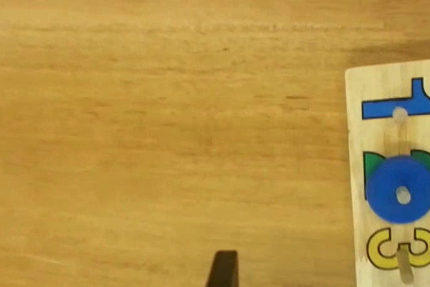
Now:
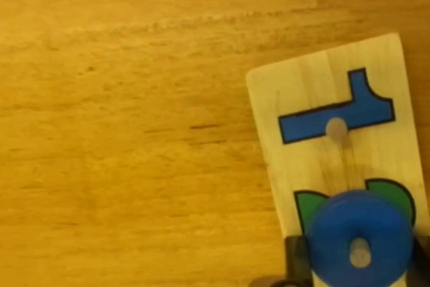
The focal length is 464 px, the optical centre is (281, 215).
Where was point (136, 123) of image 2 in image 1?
[249, 90]
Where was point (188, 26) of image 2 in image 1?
[296, 29]
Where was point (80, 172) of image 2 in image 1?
[205, 119]
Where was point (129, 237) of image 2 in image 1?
[231, 167]
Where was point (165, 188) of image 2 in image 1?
[262, 136]
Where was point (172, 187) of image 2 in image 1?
[267, 136]
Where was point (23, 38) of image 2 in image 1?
[181, 23]
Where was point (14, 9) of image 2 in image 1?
[179, 3]
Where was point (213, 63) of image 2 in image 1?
[309, 56]
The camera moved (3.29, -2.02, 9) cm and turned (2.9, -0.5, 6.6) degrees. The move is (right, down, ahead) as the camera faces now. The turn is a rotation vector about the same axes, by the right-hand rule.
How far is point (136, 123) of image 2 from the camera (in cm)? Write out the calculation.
Match in image 1: (249, 90)
Lens distortion: small
Without the rotation = (249, 90) rotated by (-2.9, 0.5, -6.6) degrees = (241, 119)
Shift in x = 241 − 136 = 105 px
Pixels from centre = 241 − 281 = -40 px
Depth = (focal length × move right − pixels from centre × move ahead) / shift = (464 × 3.29 − (-40) × 9) / 105 = (1526.56 − (-360)) / 105 = 1886.56 / 105 = 18.0 cm
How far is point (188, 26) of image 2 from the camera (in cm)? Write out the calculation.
Match in image 1: (296, 29)
Lens distortion: small
Without the rotation = (296, 29) rotated by (-2.9, 0.5, -6.6) degrees = (280, 55)
Shift in x = 280 − 188 = 92 px
Pixels from centre = 280 − 281 = -1 px
Depth = (focal length × move right − pixels from centre × move ahead) / shift = (464 × 3.29 − (-1) × 9) / 92 = (1526.56 − (-9)) / 92 = 1535.56 / 92 = 16.7 cm
